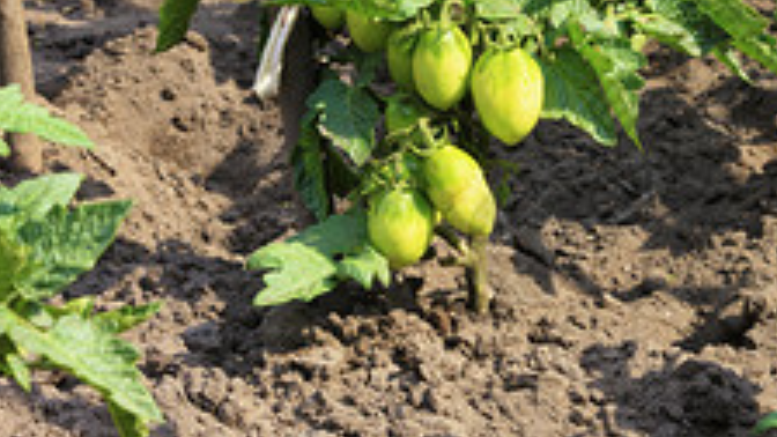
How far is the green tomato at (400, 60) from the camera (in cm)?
267.4
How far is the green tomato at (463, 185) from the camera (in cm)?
270.3
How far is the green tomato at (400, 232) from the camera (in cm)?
267.0
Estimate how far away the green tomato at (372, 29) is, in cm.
271.4
